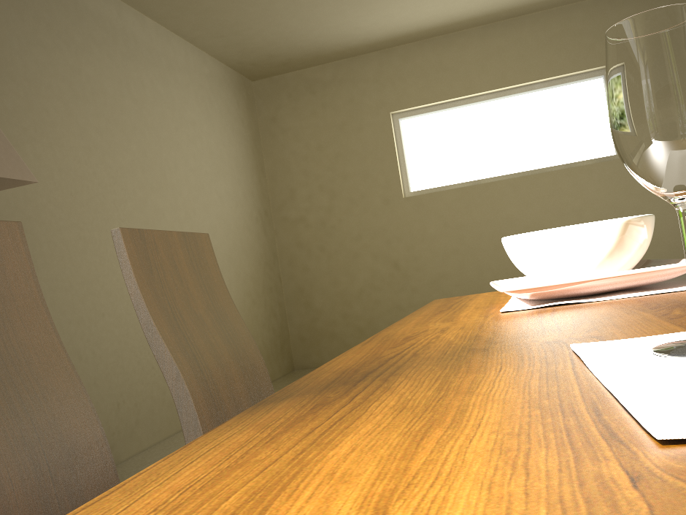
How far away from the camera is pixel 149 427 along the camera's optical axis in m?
4.06

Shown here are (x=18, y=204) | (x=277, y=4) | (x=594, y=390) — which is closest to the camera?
(x=594, y=390)

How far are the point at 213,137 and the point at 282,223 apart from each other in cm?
133

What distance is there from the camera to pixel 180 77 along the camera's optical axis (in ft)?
16.9

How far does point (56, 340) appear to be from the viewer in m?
0.85

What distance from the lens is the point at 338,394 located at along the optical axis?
504 mm

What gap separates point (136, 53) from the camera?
456cm

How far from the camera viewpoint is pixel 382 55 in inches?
248

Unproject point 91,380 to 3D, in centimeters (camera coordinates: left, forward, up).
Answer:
(140, 360, -69)

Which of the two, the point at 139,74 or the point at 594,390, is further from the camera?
the point at 139,74

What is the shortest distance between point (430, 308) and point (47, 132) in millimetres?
3007

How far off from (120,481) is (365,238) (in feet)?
11.7

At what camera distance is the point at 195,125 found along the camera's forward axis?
5277mm

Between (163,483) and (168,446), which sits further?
(168,446)

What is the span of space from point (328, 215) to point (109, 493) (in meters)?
6.16

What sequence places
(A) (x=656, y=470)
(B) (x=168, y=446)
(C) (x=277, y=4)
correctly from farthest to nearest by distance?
(C) (x=277, y=4) > (B) (x=168, y=446) > (A) (x=656, y=470)

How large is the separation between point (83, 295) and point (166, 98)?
1893mm

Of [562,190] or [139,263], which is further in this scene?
[562,190]

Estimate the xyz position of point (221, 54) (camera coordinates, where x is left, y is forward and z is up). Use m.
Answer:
(1.09, 5.77, 1.82)

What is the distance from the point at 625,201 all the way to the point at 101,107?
14.3 ft

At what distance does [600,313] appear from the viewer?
0.78 m

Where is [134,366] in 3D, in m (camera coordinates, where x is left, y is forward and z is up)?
(1.29, 4.01, -0.67)

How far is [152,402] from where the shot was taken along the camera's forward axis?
413cm
